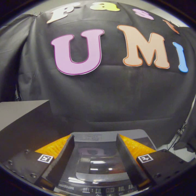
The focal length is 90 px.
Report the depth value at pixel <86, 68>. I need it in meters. 0.411 metres
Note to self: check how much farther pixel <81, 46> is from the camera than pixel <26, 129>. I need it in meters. 0.243 metres
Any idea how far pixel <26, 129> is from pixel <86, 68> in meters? 0.379 metres
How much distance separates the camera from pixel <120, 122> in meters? 0.507 metres
